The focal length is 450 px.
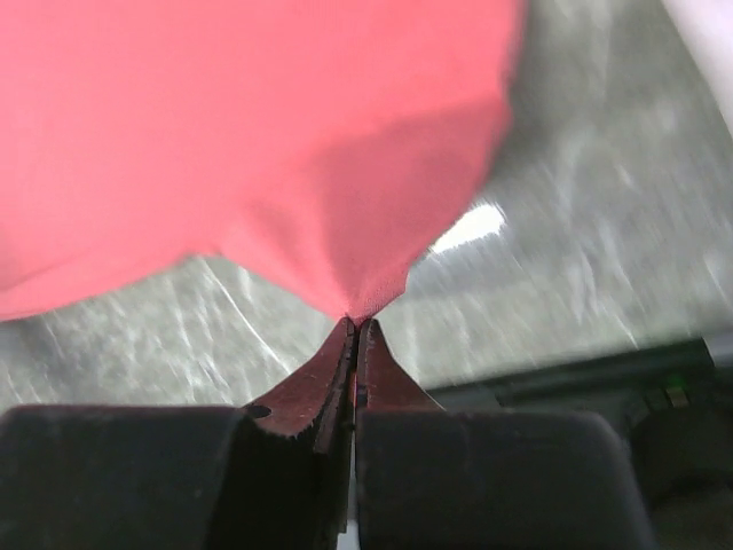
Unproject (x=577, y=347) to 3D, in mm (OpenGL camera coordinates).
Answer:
(117, -44, -260)

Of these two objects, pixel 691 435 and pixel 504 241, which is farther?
pixel 504 241

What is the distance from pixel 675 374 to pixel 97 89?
0.390 m

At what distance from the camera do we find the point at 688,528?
0.147 m

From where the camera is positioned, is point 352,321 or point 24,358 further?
point 24,358

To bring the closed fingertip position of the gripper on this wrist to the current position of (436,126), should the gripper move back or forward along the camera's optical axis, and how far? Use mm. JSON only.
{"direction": "forward", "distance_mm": 85}

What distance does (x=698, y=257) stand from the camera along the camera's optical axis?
8.51 inches

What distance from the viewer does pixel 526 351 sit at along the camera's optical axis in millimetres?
273

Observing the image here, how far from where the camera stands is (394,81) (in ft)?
0.760

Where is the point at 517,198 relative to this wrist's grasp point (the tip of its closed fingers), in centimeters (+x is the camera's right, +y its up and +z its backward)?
(7.9, 5.7, -8.6)

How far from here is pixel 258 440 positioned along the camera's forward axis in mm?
40

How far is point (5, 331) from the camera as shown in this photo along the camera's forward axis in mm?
502

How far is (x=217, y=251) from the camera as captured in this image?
1.076ft

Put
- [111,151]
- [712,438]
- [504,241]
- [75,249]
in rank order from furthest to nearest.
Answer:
[75,249]
[111,151]
[504,241]
[712,438]

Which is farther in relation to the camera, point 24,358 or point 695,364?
point 24,358

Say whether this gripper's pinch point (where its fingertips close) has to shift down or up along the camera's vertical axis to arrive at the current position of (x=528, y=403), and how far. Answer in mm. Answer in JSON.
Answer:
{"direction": "down", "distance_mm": 61}

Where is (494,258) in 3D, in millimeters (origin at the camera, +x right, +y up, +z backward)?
(67, 8, -254)

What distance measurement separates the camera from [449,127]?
9.15 inches

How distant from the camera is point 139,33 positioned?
26.9 centimetres

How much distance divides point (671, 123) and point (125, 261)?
377 mm

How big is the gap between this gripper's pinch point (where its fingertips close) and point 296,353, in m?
0.209

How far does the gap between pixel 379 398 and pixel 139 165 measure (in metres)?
0.303

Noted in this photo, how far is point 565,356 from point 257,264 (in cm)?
20.8

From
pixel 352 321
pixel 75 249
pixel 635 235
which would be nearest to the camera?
pixel 352 321

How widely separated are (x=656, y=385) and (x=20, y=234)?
48.9cm

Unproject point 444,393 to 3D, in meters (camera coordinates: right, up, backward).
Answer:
(0.047, -0.083, -0.309)

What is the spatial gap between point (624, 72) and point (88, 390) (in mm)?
562
